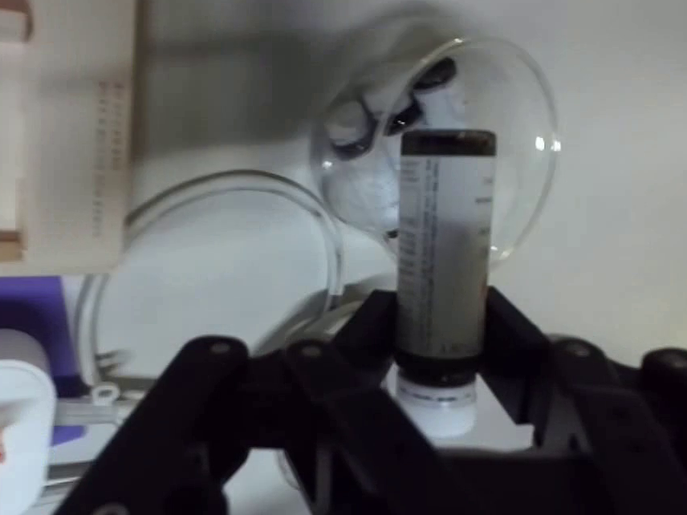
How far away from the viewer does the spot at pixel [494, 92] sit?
About 38.7 centimeters.
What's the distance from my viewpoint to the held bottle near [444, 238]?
About 14.2 centimeters.
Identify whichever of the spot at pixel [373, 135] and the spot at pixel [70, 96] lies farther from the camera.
The spot at pixel [373, 135].
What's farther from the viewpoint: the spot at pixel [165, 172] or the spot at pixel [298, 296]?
The spot at pixel [298, 296].
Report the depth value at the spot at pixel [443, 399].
About 14.5 centimeters.
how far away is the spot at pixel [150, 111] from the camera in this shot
About 27.5 centimeters.
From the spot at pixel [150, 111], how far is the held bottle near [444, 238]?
About 18.7 centimeters.
